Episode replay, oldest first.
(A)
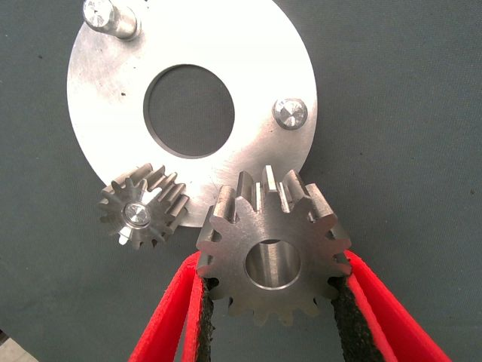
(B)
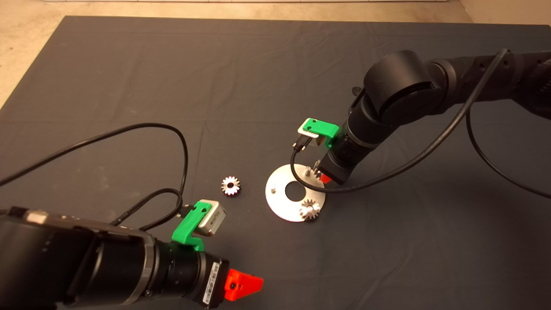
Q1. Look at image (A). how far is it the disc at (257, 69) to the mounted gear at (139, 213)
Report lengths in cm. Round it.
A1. 9 cm

